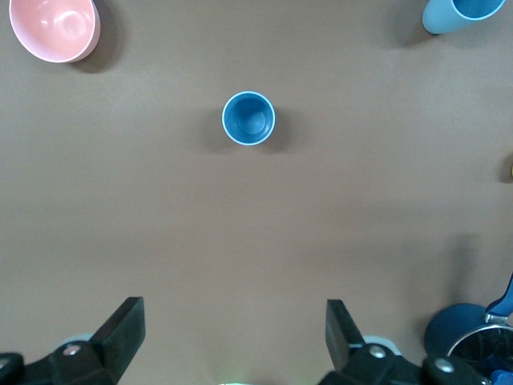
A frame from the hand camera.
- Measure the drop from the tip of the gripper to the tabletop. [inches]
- about 17in
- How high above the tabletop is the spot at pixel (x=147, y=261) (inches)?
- about 0in
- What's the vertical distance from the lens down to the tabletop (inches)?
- about 23in
